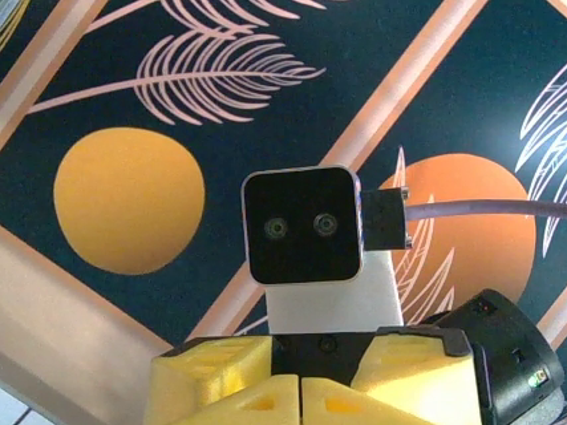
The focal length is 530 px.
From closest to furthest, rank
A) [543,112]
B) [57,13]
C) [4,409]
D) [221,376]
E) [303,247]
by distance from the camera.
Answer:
[221,376]
[303,247]
[4,409]
[57,13]
[543,112]

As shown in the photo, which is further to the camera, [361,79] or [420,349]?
[361,79]

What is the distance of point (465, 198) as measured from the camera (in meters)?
0.649

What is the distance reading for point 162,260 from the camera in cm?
63.8

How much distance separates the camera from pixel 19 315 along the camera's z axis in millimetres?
633

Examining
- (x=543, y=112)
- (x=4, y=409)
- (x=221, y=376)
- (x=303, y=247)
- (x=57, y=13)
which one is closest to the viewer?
(x=221, y=376)

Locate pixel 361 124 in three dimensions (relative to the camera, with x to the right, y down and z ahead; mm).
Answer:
(94, -106, 631)

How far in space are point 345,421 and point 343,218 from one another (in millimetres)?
117

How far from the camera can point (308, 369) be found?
17.4 cm

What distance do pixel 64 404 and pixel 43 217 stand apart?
0.750 ft

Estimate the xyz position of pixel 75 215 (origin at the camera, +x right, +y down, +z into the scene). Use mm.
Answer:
(-248, 4, 627)

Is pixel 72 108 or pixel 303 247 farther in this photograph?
pixel 72 108

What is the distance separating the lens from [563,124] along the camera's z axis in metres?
0.643

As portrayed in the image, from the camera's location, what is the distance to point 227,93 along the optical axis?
0.620 metres

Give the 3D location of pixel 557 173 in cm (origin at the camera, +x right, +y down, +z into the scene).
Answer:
(34.2, -4.9, 65.0)

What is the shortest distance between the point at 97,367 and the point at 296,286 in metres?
0.535

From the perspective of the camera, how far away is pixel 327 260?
18.7cm

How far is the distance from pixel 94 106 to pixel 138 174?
0.093 meters

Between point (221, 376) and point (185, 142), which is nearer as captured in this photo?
point (221, 376)

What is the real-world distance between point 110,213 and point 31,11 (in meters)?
0.246

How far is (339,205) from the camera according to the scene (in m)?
0.187

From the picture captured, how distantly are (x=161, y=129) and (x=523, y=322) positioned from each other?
48.3 cm

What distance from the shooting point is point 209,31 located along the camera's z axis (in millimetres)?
611
